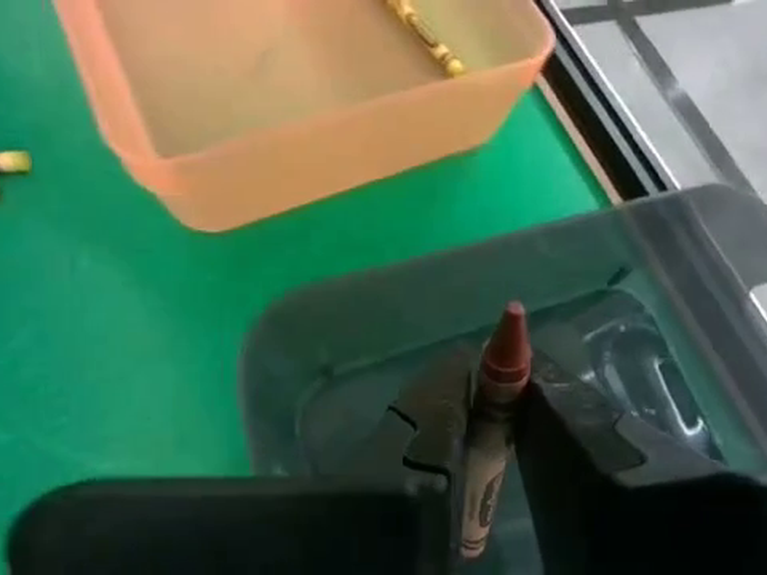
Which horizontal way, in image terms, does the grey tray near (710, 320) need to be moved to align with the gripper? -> Left.
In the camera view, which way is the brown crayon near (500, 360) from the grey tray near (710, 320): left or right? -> Left.
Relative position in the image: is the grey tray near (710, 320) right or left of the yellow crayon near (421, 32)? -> Right.
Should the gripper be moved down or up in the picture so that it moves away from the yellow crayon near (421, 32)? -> Down.
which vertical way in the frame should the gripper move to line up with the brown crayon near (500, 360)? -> Up.
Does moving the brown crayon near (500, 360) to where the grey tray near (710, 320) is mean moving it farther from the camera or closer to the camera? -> Farther.
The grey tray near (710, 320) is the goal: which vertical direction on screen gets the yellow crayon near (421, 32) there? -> Down.
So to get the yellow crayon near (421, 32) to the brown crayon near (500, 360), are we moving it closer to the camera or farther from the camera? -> Closer.
